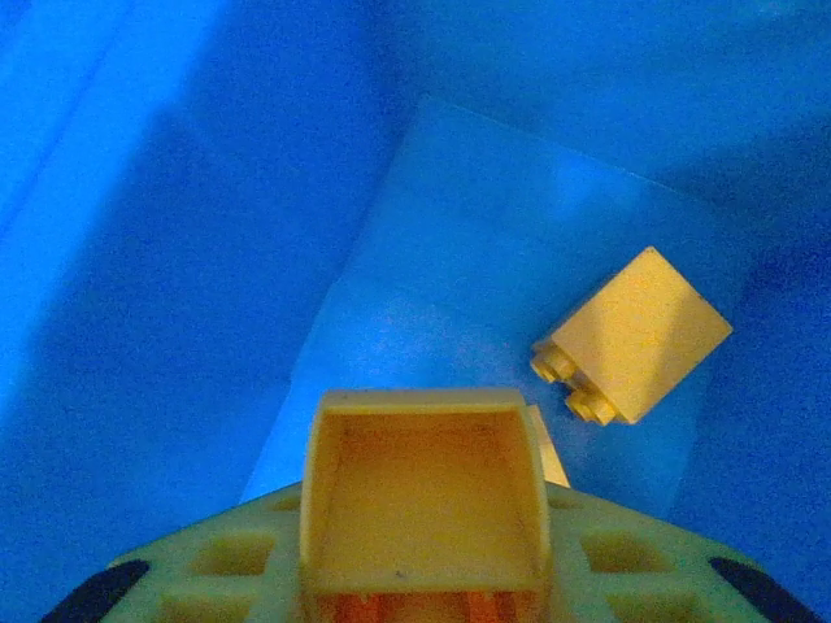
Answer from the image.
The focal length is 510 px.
> Current distance from fingertips to the orange-yellow rectangular plastic brick at (422, 483)? Give it in millimetres.
around 17 millimetres
